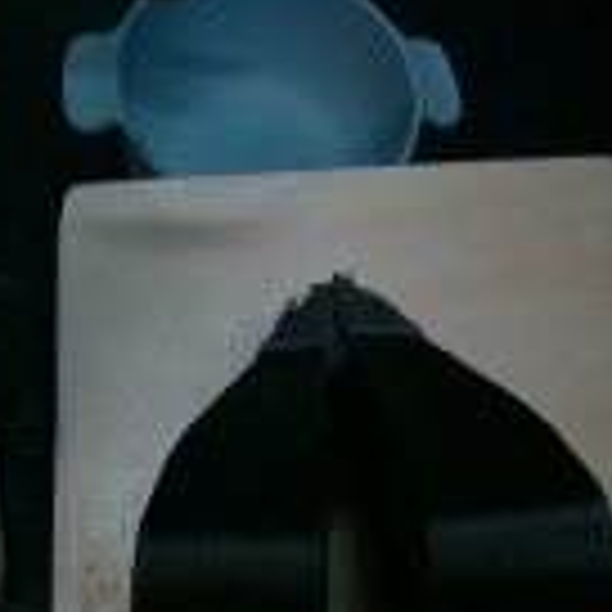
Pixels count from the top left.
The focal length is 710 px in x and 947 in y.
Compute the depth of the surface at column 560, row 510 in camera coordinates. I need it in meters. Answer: 0.076 meters
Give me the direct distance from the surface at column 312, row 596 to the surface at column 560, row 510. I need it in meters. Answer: 0.027 meters
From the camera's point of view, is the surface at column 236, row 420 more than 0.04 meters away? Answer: yep
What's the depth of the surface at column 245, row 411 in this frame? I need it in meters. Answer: 0.096 meters
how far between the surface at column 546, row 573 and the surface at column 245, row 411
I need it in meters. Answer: 0.041 meters
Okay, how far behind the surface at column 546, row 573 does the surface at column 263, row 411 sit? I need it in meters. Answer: 0.023 meters
